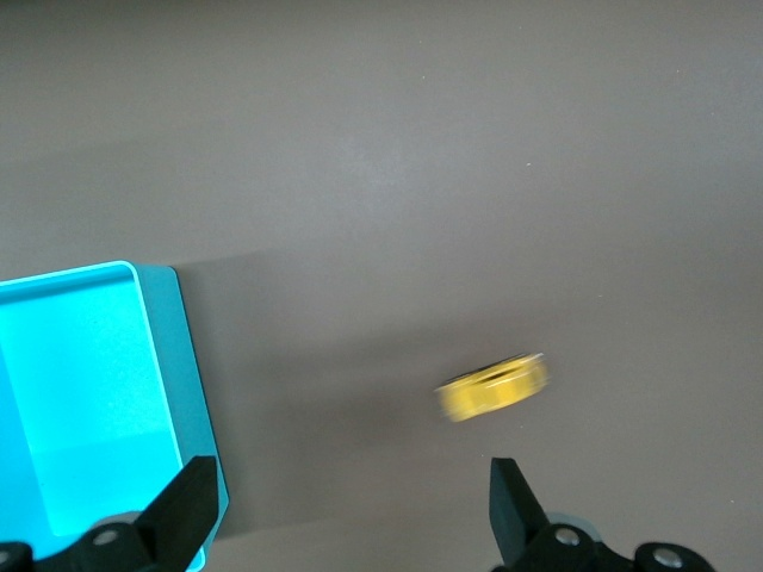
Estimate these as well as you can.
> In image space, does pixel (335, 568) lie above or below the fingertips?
Below.
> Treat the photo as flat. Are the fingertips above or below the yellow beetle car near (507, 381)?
Below.
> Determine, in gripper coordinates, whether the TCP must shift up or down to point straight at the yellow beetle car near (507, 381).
Down.
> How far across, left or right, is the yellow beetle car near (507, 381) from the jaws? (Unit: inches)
Right: 5.8 inches.
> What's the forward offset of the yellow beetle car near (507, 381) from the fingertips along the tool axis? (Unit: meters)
0.348 meters.
